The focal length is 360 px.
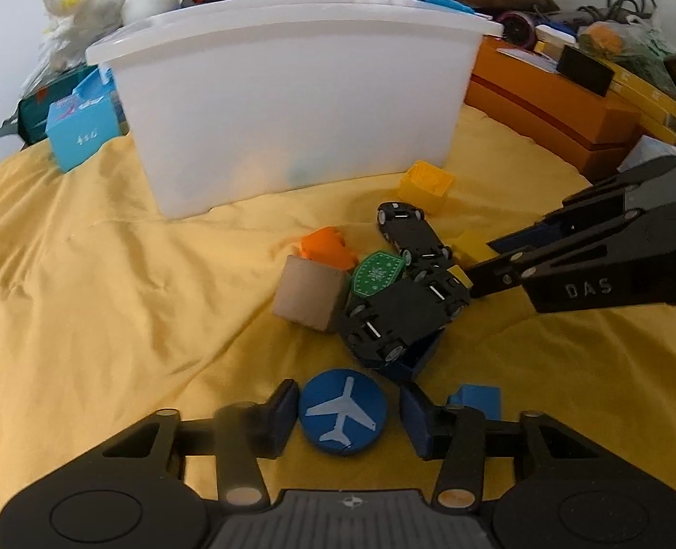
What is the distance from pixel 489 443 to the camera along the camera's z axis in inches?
3.29

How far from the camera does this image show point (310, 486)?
124 millimetres

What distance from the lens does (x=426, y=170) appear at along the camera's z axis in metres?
0.246

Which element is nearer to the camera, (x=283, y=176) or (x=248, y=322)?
(x=248, y=322)

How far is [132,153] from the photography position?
0.289 metres

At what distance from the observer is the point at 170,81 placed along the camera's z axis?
6.34 inches

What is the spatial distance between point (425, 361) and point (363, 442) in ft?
0.158

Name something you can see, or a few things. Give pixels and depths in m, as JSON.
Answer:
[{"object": "upturned black toy car", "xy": [405, 319], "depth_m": 0.149}, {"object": "plain wooden cube", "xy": [309, 295], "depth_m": 0.158}, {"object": "yellow cloth", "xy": [108, 280], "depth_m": 0.184}, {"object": "dark blue block", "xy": [412, 360], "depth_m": 0.150}, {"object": "blue airplane disc", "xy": [342, 410], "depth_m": 0.138}, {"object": "orange brick", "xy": [328, 251], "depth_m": 0.195}]

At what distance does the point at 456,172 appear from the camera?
27.6cm

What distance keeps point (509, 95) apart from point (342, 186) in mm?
264

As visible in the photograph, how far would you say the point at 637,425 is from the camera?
0.133m

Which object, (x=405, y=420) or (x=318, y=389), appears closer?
(x=405, y=420)

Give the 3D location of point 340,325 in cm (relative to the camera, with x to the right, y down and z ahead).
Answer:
(0.1, 2.1, 14.6)

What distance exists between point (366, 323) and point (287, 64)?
0.491ft

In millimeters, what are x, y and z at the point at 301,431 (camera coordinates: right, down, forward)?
(-15, 65, 139)

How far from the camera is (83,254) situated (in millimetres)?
198

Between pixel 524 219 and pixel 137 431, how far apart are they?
262 mm

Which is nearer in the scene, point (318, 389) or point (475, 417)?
point (475, 417)
